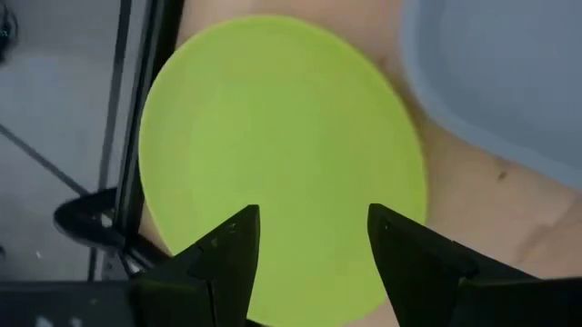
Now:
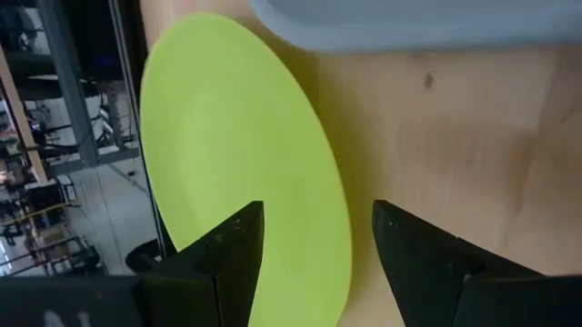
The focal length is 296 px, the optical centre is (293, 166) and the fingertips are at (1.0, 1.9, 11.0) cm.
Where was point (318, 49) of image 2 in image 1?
[447, 126]
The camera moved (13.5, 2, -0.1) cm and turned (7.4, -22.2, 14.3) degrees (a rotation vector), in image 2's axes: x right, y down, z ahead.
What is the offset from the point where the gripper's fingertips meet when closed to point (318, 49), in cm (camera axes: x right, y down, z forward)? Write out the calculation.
Same point in image 1: (447, 126)
Lens distortion: small
Corrected for the turn = (447, 126) rotated by (-7.4, 22.2, -14.3) degrees = (616, 91)
Disparity in x = 616 - 318 = 298 px
Pixels from centre = 616 - 293 = 323 px
Depth = (focal length · move right - pixels from centre · move ahead) / disparity = (296 · 13.5 - 323 · (-0.1)) / 298 = (3996 - (-32.3)) / 298 = 4028.3 / 298 = 13.5 cm
Right of the camera = (x - centre x) · depth / focal length = (318 - 293) · 13.5 / 296 = 1.1 cm
Down from the camera = (y - centre y) · depth / focal length = (49 - 166) · 13.5 / 296 = -5.3 cm
Offset = (right, down, depth) - fingertips = (1.1, -5.3, 13.5) - (1.0, 1.9, 11.0) = (0.1, -7.2, 2.5) cm
Between the fingers? no
